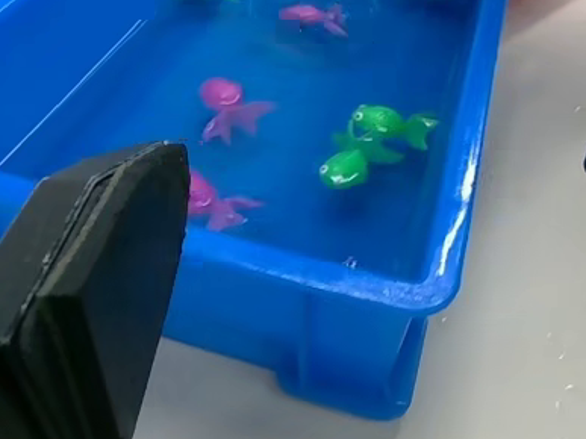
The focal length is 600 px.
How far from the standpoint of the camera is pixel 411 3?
330 millimetres

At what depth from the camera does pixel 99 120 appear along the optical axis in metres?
0.27

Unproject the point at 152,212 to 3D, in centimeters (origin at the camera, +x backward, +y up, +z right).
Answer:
(-8.0, 0.1, -1.8)

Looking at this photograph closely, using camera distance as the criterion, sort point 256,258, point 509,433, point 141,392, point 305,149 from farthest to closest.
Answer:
point 305,149
point 509,433
point 256,258
point 141,392

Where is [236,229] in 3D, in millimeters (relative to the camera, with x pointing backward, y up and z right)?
(-234, -4, -21)

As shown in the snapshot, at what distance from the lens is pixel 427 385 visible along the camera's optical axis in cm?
20.7

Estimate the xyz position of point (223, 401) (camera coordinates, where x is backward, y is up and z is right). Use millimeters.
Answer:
(-203, -60, -23)

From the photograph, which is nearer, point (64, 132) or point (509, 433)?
point (509, 433)

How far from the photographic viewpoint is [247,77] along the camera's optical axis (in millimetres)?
291

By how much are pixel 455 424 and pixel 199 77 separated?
0.19 metres

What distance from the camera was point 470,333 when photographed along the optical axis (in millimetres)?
218

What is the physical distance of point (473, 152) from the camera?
0.600ft

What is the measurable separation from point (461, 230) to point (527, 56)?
8.59 inches

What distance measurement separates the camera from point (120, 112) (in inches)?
10.78

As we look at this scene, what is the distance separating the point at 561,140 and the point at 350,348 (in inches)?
7.03

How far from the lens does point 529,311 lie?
223mm

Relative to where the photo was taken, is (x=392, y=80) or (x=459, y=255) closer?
(x=459, y=255)

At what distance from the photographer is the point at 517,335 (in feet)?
0.71

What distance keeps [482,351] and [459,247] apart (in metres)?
0.07

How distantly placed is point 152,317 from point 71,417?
1.8cm

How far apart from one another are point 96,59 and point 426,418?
20.7 centimetres

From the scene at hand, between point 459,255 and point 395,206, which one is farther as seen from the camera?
point 395,206

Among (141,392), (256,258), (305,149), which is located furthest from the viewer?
(305,149)
